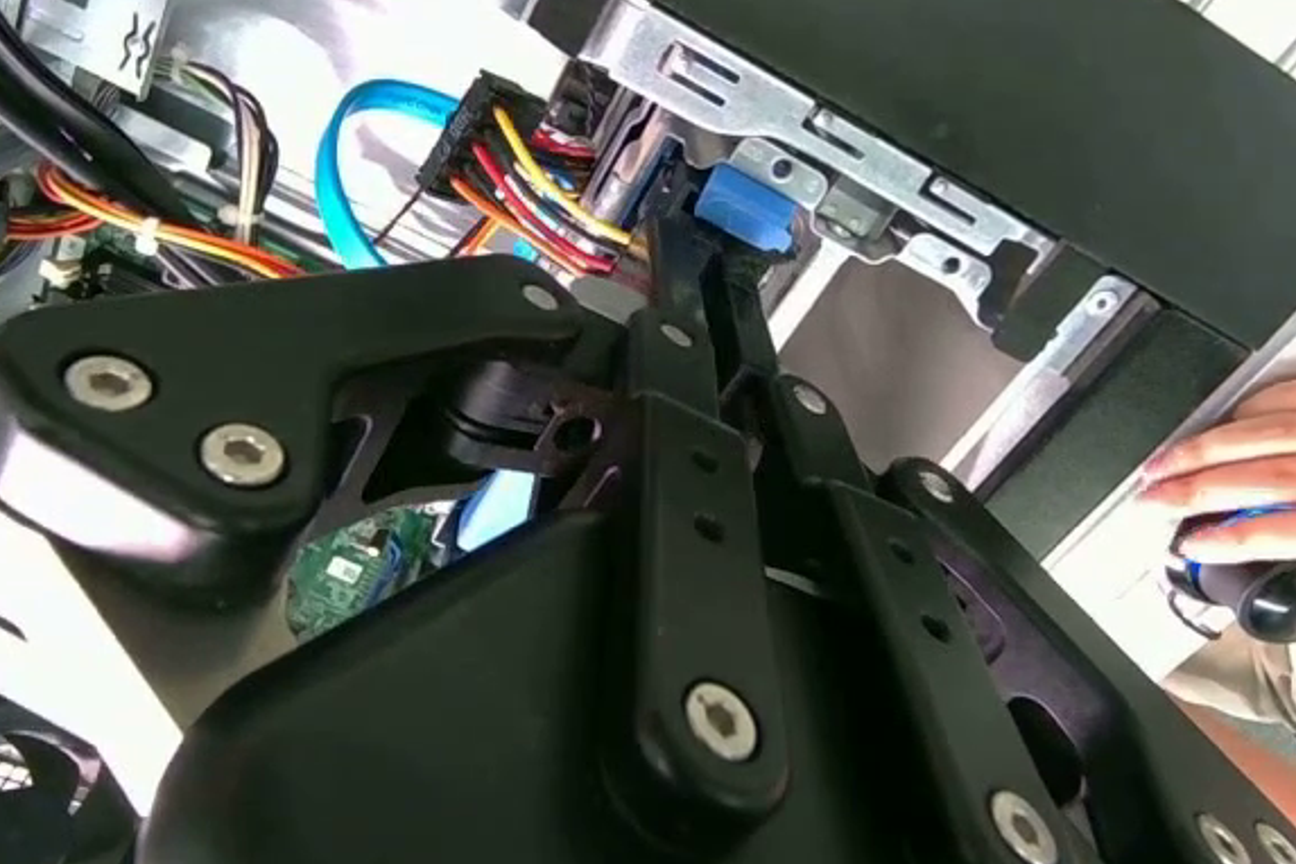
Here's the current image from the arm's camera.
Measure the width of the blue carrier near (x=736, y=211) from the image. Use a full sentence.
The real width of the blue carrier near (x=736, y=211) is roughly 11 millimetres.
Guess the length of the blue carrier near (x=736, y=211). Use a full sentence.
The longest side of the blue carrier near (x=736, y=211) is approximately 17 millimetres.
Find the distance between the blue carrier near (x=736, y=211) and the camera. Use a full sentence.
The blue carrier near (x=736, y=211) is at a depth of 151 millimetres.
